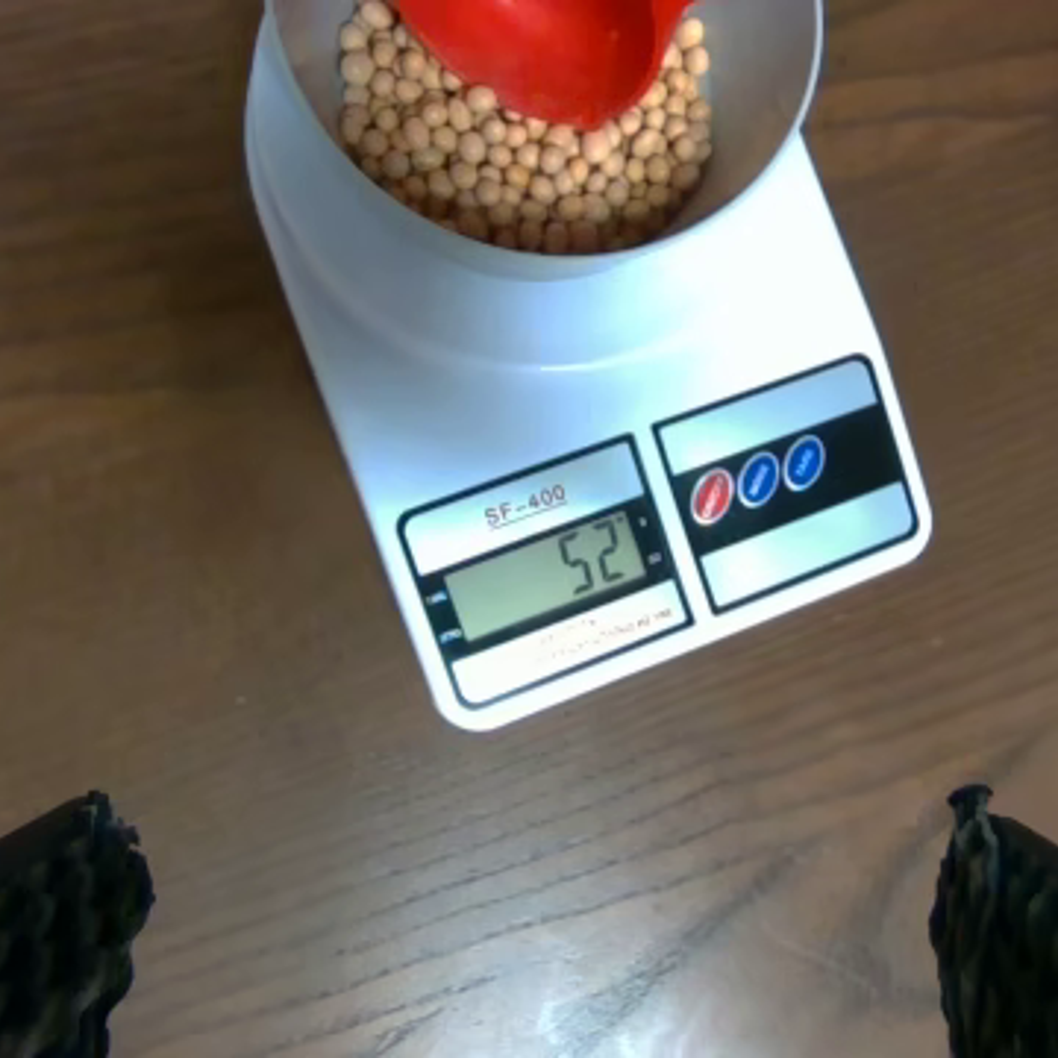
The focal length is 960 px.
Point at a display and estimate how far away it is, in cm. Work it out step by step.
Position in the image: (577, 562)
Edges: (457, 608), (636, 542)
Span in the image = √((636 - 457)² + (608 - 542)²) = 191 px
True span ≈ 5.1 cm
Distance from the camera = focal length × true span / span in the image = 960 × 5.1 / 191 = 25.6 cm
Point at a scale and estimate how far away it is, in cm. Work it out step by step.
Position in the image: (621, 427)
Edges: (324, 393), (831, 212)
Span in the image = √((831 - 324)² + (393 - 212)²) = 538 px
True span ≈ 15.1 cm
Distance from the camera = focal length × true span / span in the image = 960 × 15.1 / 538 = 26.9 cm
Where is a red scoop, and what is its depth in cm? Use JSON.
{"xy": [562, 54], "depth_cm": 22.4}
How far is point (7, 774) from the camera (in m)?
0.25
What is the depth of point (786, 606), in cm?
26.9
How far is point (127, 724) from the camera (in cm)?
25.3
